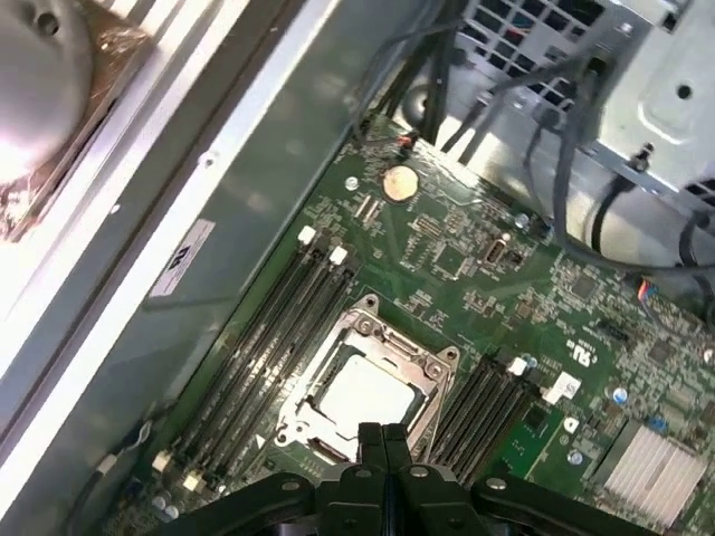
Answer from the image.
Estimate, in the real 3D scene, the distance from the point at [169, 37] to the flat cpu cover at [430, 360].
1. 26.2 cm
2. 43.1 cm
1
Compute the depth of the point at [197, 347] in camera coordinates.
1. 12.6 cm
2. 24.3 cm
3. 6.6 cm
2
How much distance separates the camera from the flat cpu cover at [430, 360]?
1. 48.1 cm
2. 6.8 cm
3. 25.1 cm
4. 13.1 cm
3
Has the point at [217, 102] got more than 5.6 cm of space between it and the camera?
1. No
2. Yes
2
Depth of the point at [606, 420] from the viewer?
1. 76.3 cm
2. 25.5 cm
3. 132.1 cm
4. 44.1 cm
2
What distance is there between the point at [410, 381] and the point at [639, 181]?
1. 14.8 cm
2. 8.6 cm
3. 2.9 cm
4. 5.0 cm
1
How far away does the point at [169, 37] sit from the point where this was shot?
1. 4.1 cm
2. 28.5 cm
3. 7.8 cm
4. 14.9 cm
2
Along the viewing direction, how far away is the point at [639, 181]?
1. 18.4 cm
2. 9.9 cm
1
